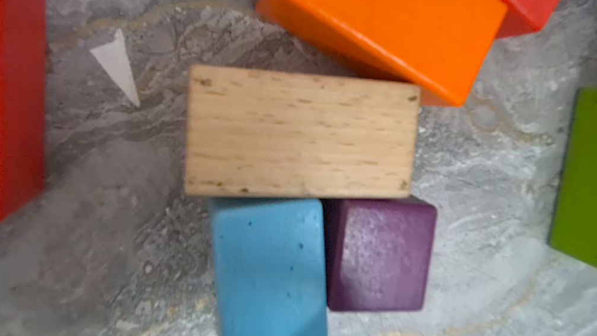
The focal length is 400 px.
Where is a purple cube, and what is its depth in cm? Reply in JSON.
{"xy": [378, 254], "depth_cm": 10.7}
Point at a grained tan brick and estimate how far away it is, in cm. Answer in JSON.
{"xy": [302, 133], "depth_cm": 9.7}
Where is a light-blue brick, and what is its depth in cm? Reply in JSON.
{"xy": [269, 309], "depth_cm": 10.1}
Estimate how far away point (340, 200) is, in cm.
10.4
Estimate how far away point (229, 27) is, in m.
0.117
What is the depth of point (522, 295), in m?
0.159
